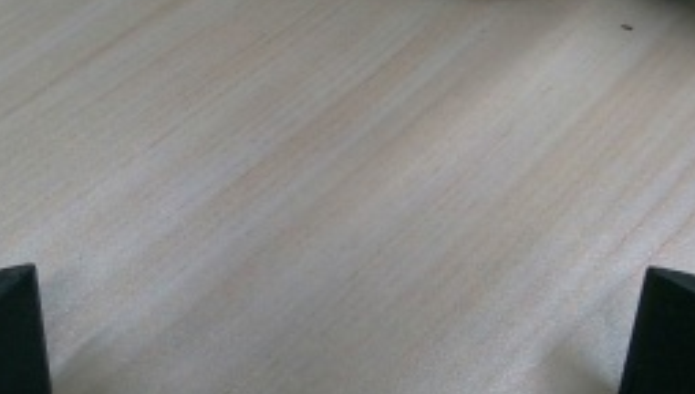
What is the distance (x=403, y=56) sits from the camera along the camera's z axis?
13.5 centimetres

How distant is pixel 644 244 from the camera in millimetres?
116

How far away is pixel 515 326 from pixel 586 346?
12 mm

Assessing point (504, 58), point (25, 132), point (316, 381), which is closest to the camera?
point (316, 381)

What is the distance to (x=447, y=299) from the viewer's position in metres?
0.106

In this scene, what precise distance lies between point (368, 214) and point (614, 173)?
0.164 feet

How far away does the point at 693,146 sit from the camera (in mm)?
129

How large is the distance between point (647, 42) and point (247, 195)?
9.7 cm

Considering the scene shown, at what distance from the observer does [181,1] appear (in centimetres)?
13.9

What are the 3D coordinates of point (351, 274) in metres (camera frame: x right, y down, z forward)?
(0.001, 0.014, 0.107)

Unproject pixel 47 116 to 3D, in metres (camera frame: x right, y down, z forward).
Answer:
(-0.062, -0.017, 0.118)

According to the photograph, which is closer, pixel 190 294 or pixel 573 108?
pixel 190 294

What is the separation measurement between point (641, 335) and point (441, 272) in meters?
0.033

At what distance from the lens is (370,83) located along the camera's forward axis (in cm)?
13.0

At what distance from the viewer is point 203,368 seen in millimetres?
95

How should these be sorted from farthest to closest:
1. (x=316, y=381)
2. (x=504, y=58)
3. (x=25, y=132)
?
(x=504, y=58) → (x=25, y=132) → (x=316, y=381)

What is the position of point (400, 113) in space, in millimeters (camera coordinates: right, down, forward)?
(11, -17, 127)

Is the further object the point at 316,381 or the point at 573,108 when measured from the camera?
the point at 573,108

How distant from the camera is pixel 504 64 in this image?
0.137 m

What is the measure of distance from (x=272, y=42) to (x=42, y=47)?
2.01 inches

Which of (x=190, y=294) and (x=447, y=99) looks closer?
(x=190, y=294)

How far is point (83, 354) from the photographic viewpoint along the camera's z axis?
94 mm

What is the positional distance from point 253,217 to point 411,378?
0.134 feet
